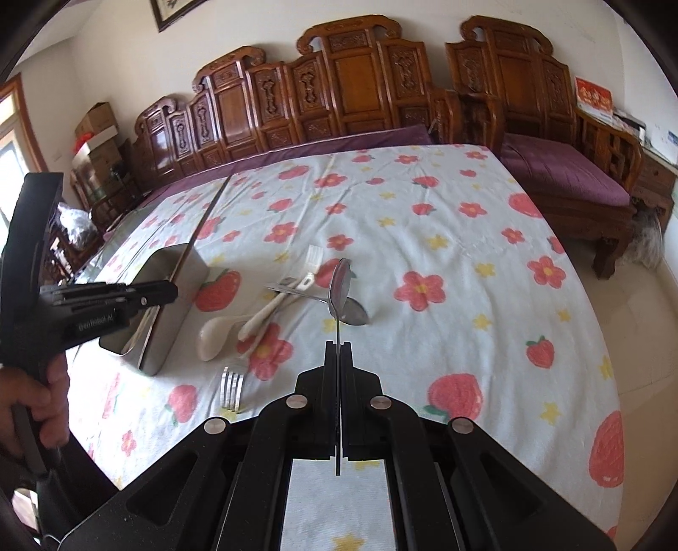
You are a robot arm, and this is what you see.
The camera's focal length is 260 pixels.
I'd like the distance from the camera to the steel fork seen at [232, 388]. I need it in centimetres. around 23.5 cm
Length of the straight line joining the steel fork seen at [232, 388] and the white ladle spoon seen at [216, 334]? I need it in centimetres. around 6.3 cm
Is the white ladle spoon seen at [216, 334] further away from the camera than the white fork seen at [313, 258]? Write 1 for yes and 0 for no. 0
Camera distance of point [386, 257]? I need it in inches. around 12.6 in
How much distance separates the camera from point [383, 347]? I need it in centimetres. around 23.9 cm
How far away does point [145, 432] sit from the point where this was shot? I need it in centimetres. around 21.0 cm
